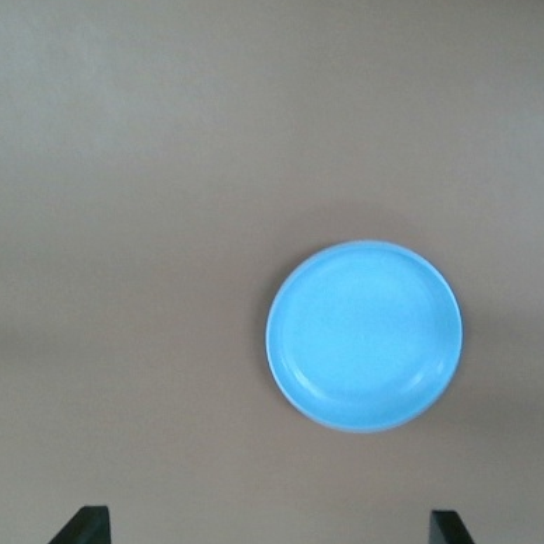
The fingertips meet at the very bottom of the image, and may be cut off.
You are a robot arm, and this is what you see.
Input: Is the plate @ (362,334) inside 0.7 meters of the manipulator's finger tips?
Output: yep
